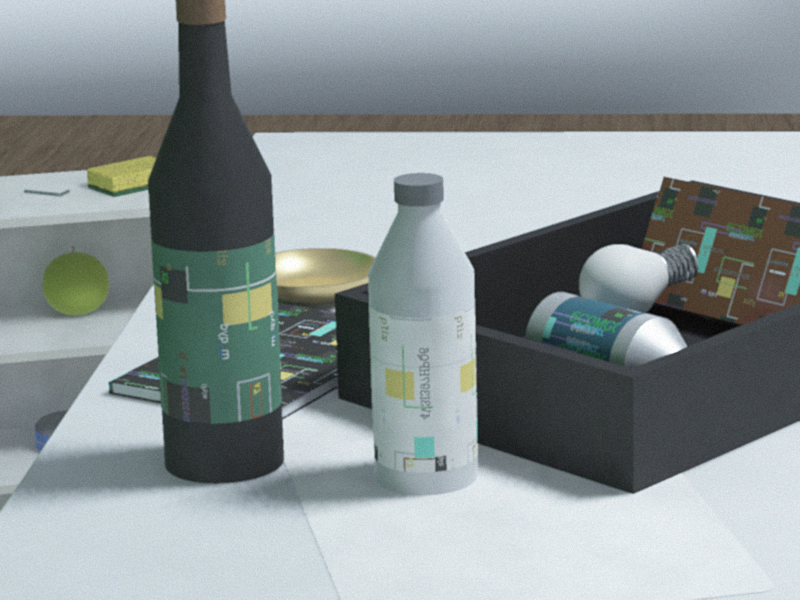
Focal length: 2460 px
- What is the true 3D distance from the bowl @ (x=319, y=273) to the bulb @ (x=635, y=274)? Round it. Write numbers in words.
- One foot
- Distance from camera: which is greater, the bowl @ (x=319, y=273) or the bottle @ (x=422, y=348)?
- The bowl
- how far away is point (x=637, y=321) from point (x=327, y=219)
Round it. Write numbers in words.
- Two feet
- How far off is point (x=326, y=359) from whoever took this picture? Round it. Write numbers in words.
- Six feet
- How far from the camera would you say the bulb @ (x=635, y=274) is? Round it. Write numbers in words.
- Five feet
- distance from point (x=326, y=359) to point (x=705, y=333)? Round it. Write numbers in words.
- One foot
